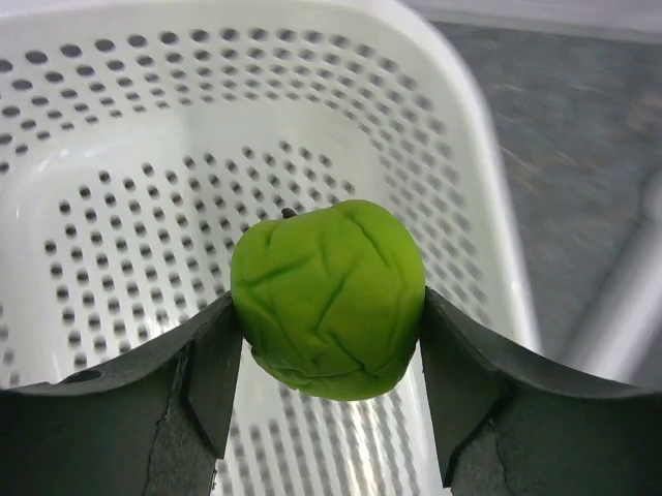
1. how far between the green round fruit @ column 328, row 298 and the spot at pixel column 256, row 131
1: 39 millimeters 2: 75 millimeters 3: 21 millimeters 4: 142 millimeters
4
2. Which is more close to camera, the white perforated basket @ column 125, row 207 or the green round fruit @ column 328, row 298?
1: the white perforated basket 2: the green round fruit
2
3. Which of the two, the spot at pixel column 483, row 53 or the spot at pixel column 256, row 131, is further from the camera?
1: the spot at pixel column 256, row 131 2: the spot at pixel column 483, row 53
2
4. i need the depth for the spot at pixel column 47, row 105
1: 171 millimeters 2: 337 millimeters 3: 1302 millimeters 4: 662 millimeters
1
5. camera to the spot at pixel column 23, row 123 distance pls
1: 273 millimeters 2: 172 millimeters 3: 433 millimeters 4: 687 millimeters
2
6. What's nearer the camera in this picture, the spot at pixel column 502, row 136 or the spot at pixel column 323, row 205?
1: the spot at pixel column 502, row 136 2: the spot at pixel column 323, row 205
2
